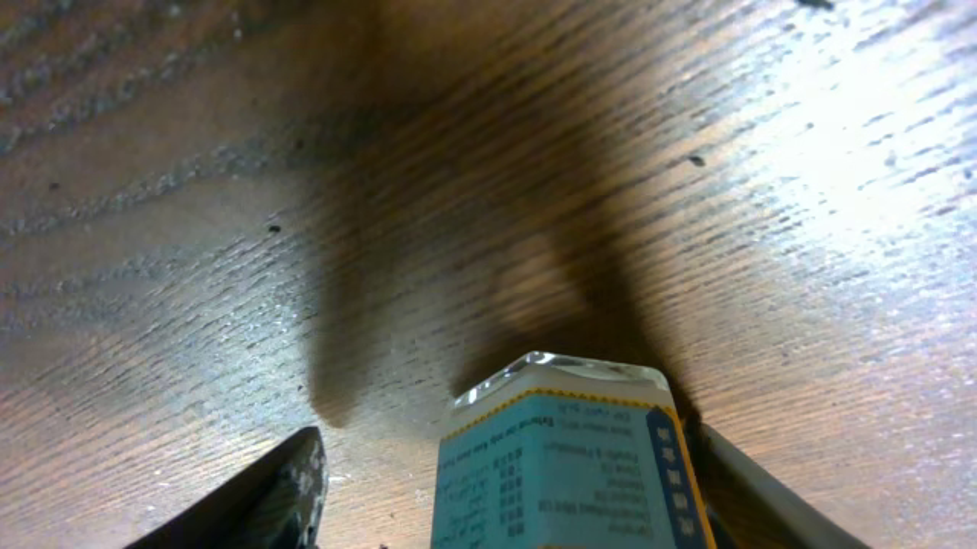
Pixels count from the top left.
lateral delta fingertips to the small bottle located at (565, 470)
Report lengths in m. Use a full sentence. Relative to the jaws, the side-to-side position of the small bottle located at (565, 470) is 0.011 m right.
